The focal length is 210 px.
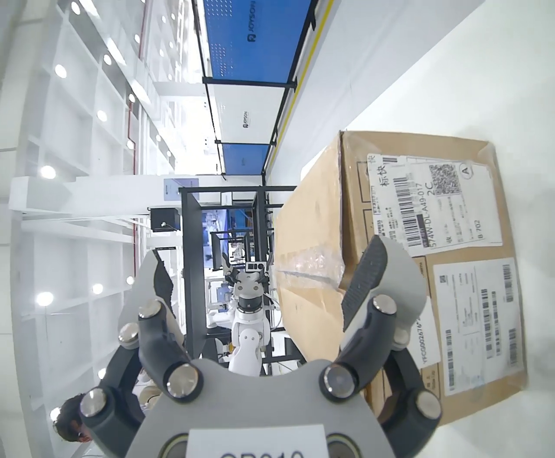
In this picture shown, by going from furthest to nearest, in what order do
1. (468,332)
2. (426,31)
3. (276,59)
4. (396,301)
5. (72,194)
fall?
(72,194) > (276,59) > (426,31) > (468,332) > (396,301)

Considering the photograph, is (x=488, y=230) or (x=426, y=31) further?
(x=426, y=31)

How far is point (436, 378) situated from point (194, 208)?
1.039 m

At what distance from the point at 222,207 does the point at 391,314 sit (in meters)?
1.212

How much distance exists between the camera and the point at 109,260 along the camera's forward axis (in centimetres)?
432.0

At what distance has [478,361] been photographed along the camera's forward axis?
0.169 meters

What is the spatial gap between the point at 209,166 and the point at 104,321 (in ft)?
12.598

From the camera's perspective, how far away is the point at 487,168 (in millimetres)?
184

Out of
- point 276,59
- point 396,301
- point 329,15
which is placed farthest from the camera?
point 276,59

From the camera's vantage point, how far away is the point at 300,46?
81.39 inches

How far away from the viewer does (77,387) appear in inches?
126.35

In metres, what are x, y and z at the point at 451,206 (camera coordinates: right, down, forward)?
(0.152, -0.021, 0.174)

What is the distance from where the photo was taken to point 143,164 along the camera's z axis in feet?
14.537

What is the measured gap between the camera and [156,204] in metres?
3.935

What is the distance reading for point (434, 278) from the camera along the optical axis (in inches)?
6.56

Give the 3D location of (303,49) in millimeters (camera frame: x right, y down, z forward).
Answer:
(341, -2050, 2255)

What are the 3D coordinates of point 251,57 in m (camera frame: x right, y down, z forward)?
(-0.240, -1.863, 2.158)

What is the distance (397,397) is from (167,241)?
5.283m

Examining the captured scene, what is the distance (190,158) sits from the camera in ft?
16.465

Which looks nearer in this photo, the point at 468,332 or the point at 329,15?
the point at 468,332

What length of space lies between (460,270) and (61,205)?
476.0cm

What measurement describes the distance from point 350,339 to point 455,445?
0.338 metres

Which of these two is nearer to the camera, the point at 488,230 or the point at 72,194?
the point at 488,230
